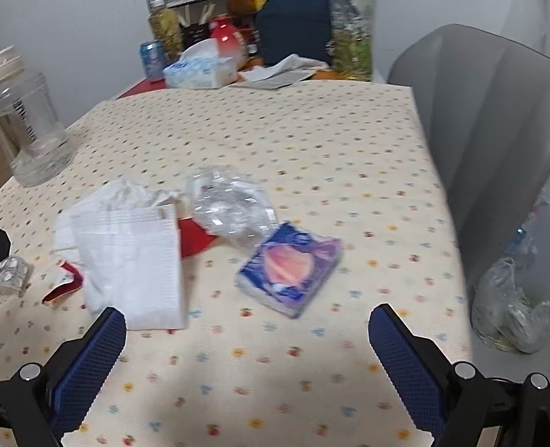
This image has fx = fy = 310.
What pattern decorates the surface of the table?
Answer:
The pale table surface is decorated with small, scattered multicoloured motifs.
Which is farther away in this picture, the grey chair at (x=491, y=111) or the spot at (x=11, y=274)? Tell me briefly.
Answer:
The grey chair, I'd say.
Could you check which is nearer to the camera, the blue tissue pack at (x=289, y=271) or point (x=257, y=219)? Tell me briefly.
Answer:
That's the blue tissue pack at (x=289, y=271).
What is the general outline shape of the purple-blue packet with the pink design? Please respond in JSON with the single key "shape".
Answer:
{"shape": "square"}
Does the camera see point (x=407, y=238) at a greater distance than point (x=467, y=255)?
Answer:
no
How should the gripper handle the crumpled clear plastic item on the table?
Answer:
It should be pinched gently by a raised fold, as the thin plastic is likely to deform when grasped.
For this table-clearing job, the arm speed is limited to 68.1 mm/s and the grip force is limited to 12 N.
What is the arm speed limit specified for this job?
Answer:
The specified arm speed limit is 68.1 mm/s.
